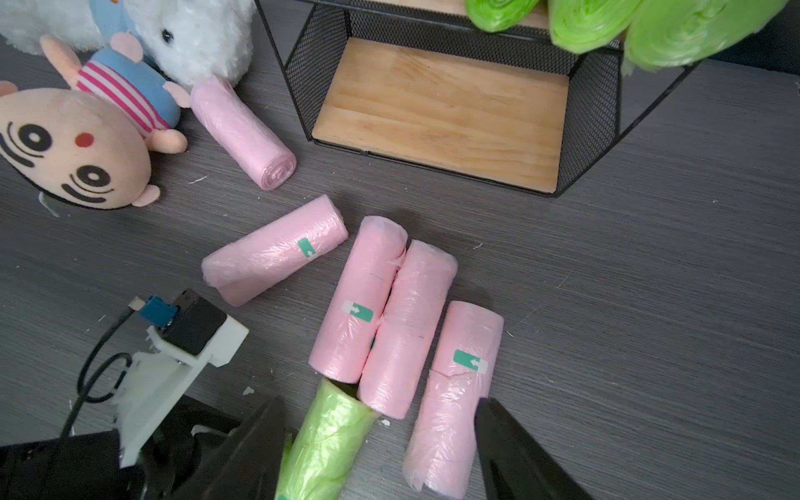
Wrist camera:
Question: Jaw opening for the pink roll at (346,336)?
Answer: That'd be about 4.7 centimeters.

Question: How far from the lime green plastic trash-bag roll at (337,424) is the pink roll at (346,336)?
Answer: It's about 6.2 centimeters.

